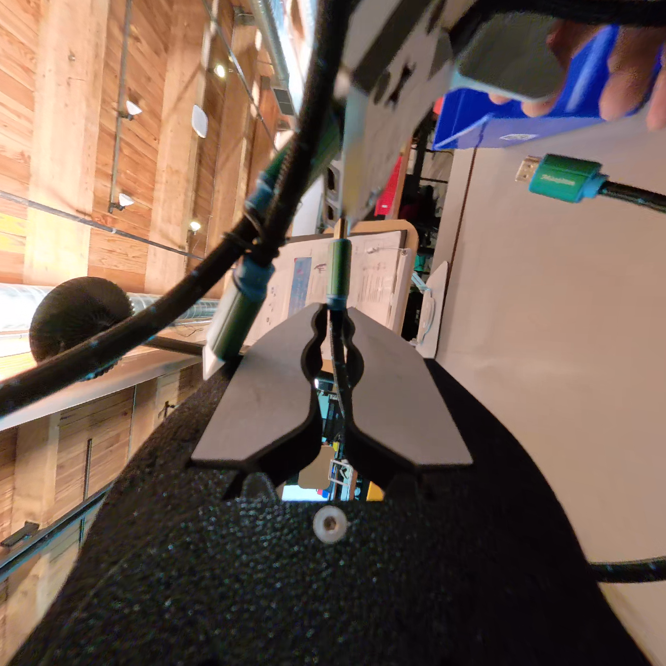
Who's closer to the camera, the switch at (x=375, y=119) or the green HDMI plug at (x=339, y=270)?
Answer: The switch
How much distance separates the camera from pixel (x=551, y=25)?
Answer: 124 millimetres
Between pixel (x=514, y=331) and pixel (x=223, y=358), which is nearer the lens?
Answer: Pixel (x=223, y=358)
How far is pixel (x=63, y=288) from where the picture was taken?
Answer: 951 millimetres
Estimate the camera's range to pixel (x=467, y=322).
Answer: 442 millimetres
